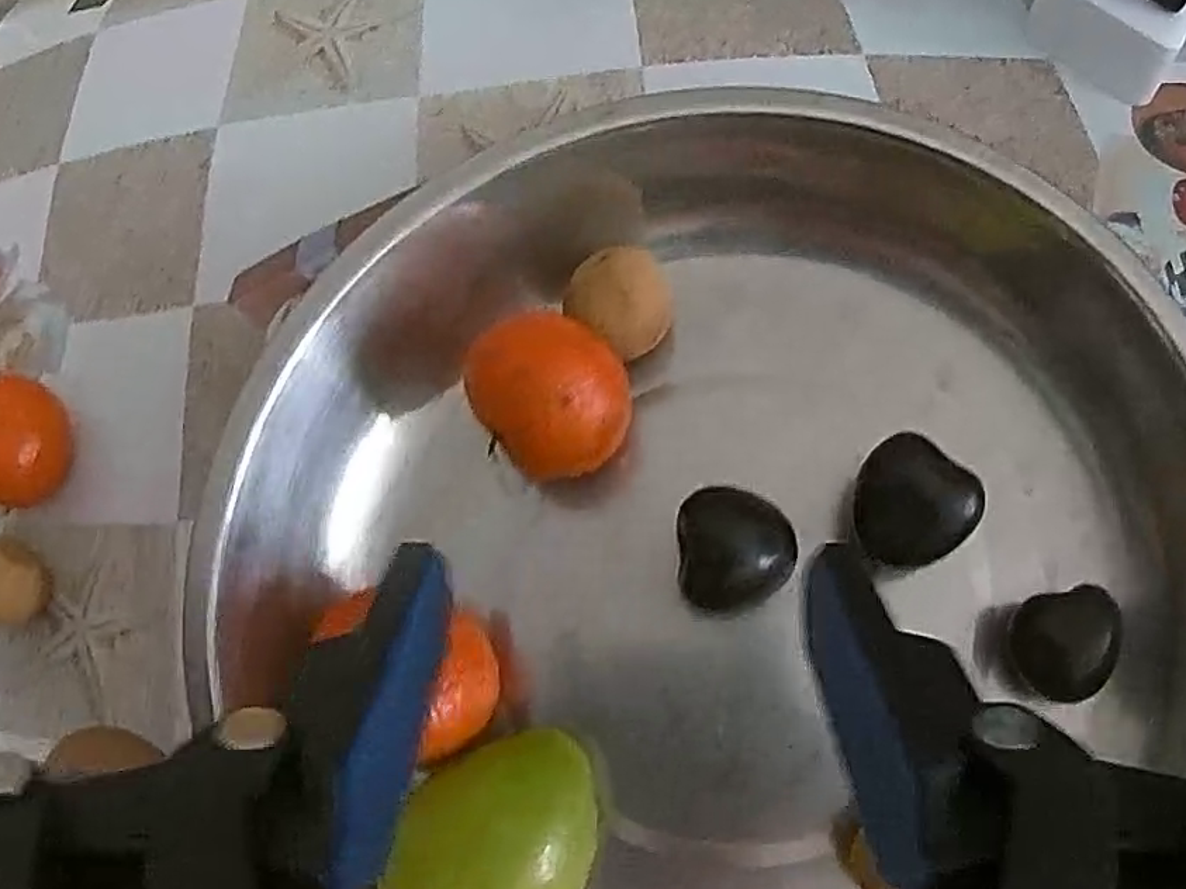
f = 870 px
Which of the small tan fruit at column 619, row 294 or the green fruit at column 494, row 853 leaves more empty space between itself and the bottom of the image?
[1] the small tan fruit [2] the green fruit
[1]
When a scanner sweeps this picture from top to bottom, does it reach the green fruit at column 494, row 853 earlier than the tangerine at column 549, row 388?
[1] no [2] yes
[1]
